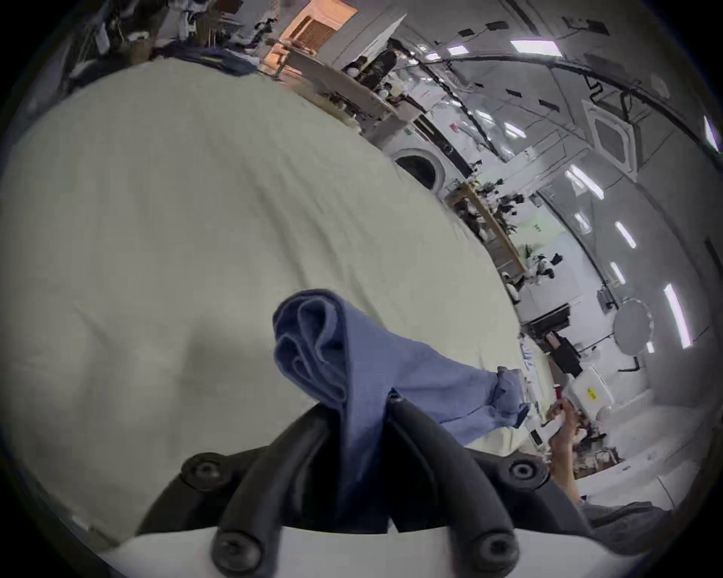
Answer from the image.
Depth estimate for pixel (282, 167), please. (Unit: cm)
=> 28.3
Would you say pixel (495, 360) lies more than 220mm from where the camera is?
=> yes
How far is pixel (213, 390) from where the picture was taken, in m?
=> 0.120
